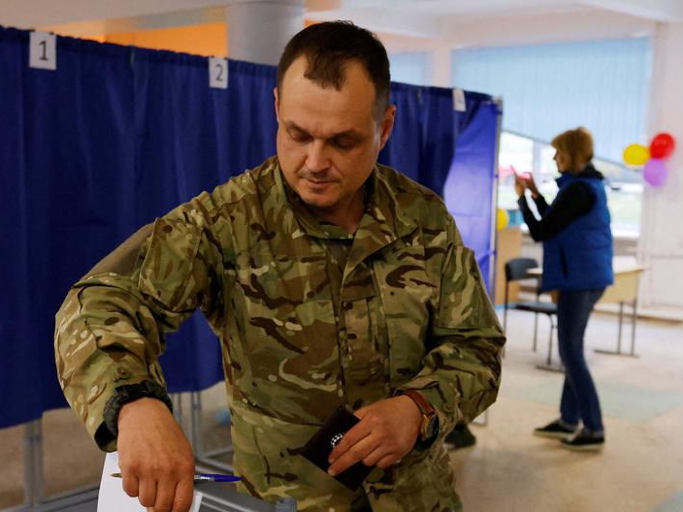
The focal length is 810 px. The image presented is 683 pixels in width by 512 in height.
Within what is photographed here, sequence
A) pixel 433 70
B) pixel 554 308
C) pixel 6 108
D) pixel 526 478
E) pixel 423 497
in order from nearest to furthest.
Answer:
pixel 423 497 → pixel 6 108 → pixel 526 478 → pixel 554 308 → pixel 433 70

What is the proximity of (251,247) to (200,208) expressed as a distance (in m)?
0.09

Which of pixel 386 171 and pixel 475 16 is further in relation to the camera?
pixel 475 16

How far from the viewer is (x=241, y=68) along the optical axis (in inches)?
131

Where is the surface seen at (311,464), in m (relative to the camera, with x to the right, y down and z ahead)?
(-0.04, 0.29, 1.12)

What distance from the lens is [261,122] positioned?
11.3 feet

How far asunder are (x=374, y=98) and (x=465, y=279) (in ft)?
0.99

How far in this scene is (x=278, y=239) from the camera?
1.12m

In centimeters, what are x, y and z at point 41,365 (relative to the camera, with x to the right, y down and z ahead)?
(-102, 37, 272)

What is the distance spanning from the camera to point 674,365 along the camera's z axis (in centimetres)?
604

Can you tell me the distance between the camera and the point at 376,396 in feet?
3.72

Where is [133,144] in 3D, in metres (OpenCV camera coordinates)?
(-0.76, -0.41, 2.93)

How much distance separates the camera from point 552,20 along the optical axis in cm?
836

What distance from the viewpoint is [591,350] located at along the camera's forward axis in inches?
256

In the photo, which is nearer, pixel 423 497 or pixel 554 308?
pixel 423 497

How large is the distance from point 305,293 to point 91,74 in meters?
1.96

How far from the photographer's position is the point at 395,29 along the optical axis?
8.55 m

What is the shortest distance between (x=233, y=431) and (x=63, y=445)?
3.08 meters

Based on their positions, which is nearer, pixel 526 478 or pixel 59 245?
pixel 59 245

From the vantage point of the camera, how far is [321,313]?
111 centimetres

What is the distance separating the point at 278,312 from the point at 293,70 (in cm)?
33

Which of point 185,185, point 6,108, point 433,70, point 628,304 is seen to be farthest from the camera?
point 433,70

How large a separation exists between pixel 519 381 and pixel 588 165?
1936 mm
